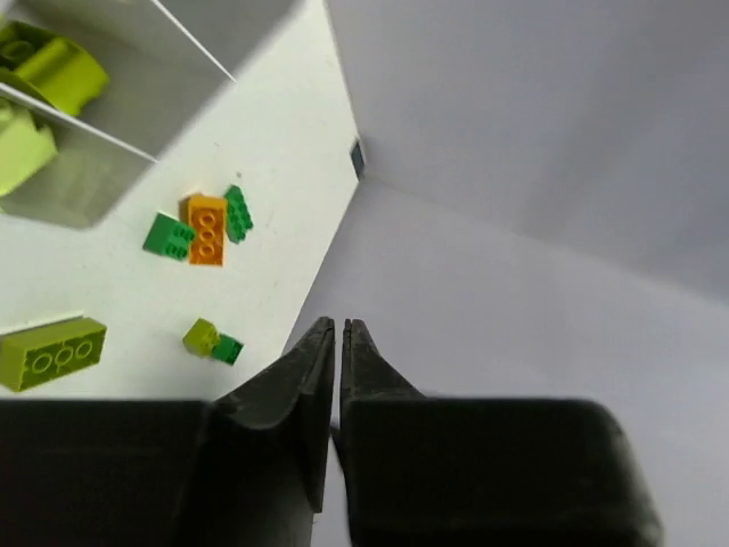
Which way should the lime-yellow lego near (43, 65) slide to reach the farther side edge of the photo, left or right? Right
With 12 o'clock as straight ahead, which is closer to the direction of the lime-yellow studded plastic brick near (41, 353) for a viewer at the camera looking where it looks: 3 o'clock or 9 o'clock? 9 o'clock
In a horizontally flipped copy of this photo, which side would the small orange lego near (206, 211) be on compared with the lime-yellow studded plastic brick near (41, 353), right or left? Left
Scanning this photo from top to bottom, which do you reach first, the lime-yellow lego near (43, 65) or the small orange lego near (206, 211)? The lime-yellow lego
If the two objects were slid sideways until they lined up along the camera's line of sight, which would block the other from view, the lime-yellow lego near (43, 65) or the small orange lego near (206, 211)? The lime-yellow lego
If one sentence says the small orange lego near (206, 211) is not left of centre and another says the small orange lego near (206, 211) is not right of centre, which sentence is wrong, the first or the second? The first
